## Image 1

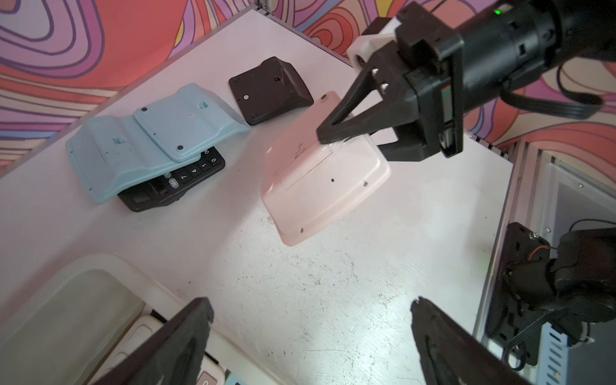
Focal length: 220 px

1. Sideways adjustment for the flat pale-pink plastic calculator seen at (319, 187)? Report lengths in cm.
0.9 cm to the right
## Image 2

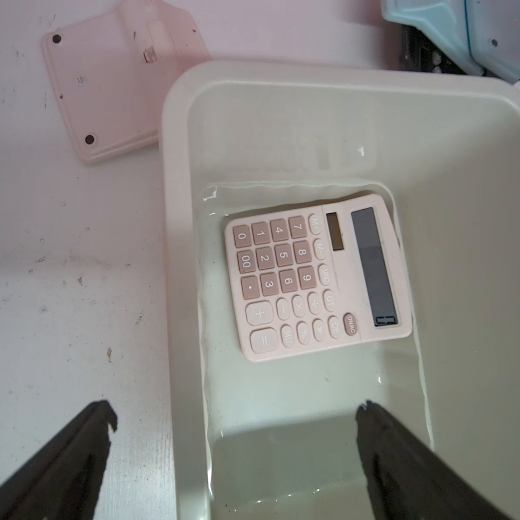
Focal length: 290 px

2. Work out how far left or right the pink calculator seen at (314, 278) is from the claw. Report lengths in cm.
7.1 cm to the right
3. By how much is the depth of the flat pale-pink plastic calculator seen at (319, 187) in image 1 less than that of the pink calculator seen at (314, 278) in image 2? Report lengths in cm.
6.5 cm
